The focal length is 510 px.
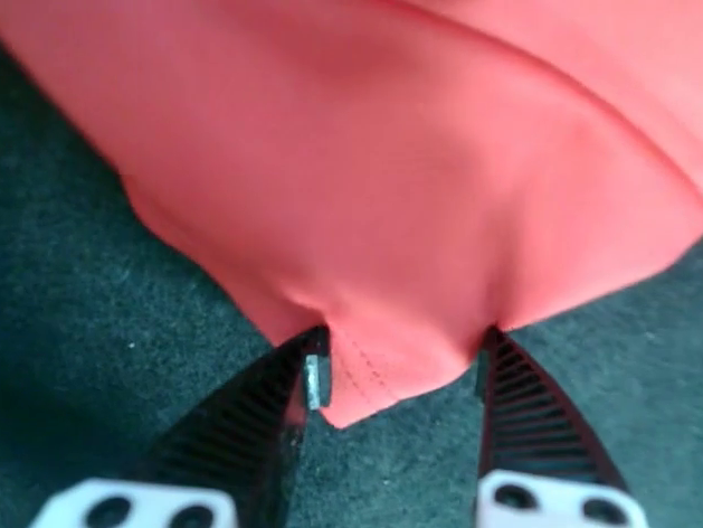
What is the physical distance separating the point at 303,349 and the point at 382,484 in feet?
0.20

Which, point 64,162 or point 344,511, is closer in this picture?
point 64,162

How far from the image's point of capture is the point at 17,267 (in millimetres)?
125

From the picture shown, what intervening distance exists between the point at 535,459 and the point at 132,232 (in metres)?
0.10

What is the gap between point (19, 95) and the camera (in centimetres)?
11.0

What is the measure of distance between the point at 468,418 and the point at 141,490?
8.9 centimetres

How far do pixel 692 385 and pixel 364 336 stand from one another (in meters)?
0.09

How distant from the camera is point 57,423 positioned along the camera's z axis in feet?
0.48

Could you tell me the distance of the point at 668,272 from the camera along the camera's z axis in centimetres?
11.7

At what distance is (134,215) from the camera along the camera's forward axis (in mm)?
119

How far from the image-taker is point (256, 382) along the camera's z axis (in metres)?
0.10

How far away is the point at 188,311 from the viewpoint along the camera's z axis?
0.13m

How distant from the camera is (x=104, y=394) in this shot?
0.14 meters

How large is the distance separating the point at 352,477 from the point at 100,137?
4.42 inches

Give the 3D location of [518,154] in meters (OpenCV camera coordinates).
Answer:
(0.038, -0.025, 0.117)

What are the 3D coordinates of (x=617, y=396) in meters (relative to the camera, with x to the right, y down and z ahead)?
(0.070, 0.035, 0.135)

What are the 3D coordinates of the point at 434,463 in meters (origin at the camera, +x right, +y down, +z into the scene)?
(0.023, 0.057, 0.146)

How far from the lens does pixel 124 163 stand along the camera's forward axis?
0.373 ft

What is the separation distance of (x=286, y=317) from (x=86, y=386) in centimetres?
6.1
